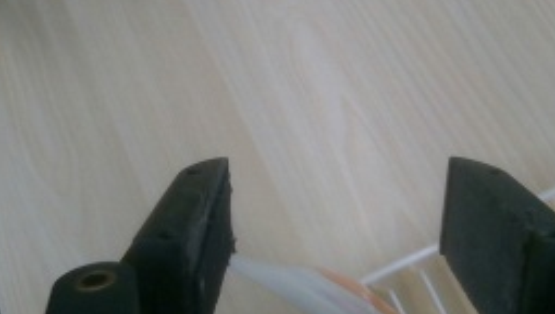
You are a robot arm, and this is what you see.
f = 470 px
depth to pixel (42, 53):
14 inches.
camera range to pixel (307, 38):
14 inches.
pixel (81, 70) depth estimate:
14 inches.
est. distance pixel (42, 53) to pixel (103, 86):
2 inches.
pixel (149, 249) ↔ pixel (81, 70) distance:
12 inches.
